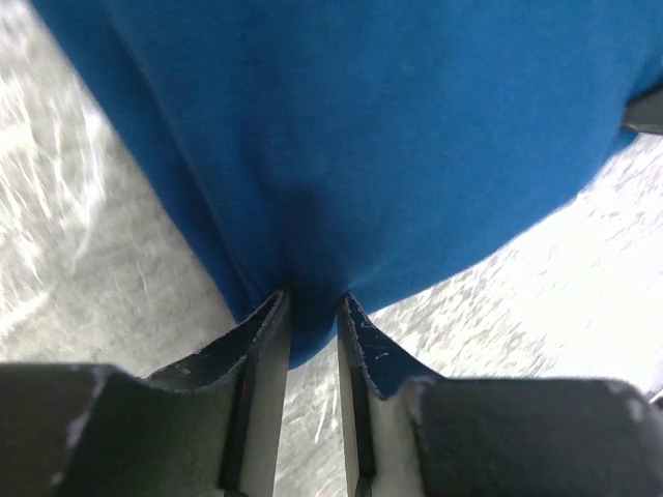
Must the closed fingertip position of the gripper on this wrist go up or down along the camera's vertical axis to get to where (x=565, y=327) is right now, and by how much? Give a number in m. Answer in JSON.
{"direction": "down", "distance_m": 0.039}

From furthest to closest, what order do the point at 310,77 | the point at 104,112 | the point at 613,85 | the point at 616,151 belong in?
the point at 616,151 → the point at 613,85 → the point at 310,77 → the point at 104,112

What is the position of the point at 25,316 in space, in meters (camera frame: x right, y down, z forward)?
(-0.089, 0.019, 0.117)

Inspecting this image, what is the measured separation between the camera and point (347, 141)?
147 mm

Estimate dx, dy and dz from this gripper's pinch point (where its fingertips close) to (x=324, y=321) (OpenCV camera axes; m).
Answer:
(0.004, 0.011, 0.019)

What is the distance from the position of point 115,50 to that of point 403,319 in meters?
0.160

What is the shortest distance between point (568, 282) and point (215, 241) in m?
0.247

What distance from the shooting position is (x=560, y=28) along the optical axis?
0.174m

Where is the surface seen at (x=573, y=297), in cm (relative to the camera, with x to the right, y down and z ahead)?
(17.5, 3.4, 29.0)

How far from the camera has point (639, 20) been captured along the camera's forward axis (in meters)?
0.201

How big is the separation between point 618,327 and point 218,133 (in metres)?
0.384

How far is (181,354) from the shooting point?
86 mm

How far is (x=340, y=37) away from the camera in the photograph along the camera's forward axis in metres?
0.129

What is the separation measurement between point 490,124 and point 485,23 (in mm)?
41

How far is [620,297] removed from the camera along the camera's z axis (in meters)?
0.333

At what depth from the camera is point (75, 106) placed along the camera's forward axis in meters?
0.107

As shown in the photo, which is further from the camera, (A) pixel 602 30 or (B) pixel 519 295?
(B) pixel 519 295

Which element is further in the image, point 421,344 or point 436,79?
point 421,344

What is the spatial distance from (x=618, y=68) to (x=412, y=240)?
14.6cm

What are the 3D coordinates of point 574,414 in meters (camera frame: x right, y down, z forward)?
(0.019, 0.013, 0.031)

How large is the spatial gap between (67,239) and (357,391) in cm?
9.4

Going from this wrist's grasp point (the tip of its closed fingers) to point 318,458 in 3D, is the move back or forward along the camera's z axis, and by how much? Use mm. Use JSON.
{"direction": "forward", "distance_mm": 55}

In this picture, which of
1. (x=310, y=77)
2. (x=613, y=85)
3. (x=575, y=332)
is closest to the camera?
(x=310, y=77)

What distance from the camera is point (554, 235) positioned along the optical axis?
248 millimetres

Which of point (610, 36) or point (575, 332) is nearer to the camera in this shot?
point (610, 36)

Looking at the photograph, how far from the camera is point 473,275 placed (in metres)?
0.219

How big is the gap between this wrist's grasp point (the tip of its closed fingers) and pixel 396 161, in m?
0.063
